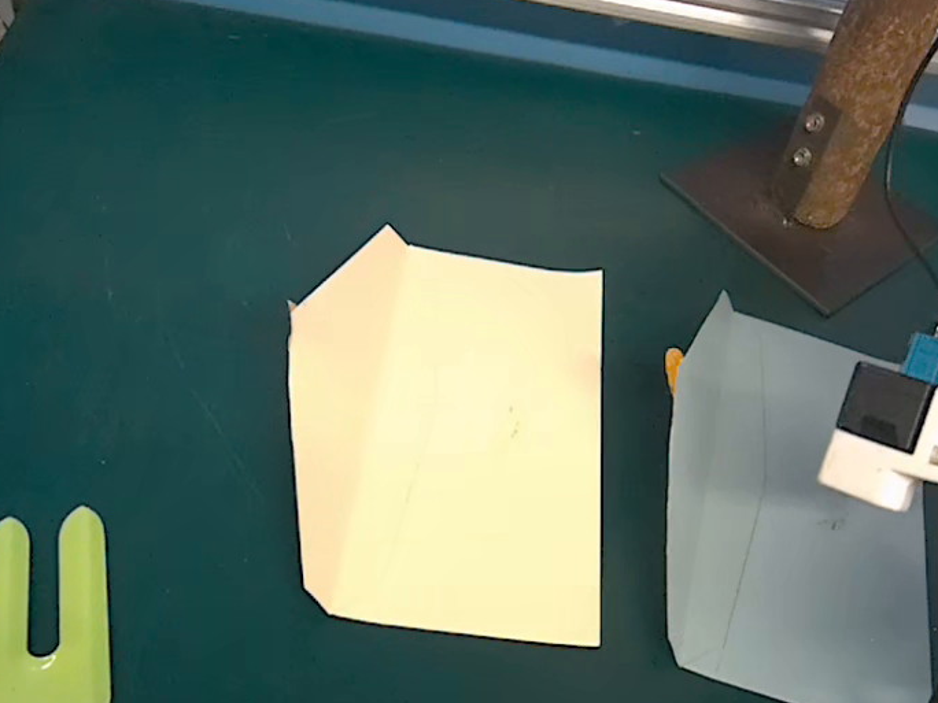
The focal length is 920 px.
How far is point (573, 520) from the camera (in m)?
0.410
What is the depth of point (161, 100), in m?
0.537
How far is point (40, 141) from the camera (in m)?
0.498
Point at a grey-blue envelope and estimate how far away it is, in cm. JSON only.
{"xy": [791, 543], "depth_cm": 42.3}
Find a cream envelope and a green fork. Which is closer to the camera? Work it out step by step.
Cream envelope: pixel (450, 458), depth ~ 41.7 cm
Green fork: pixel (0, 628), depth ~ 33.4 cm
Depths: 33.4 < 41.7
Closer to the camera: green fork
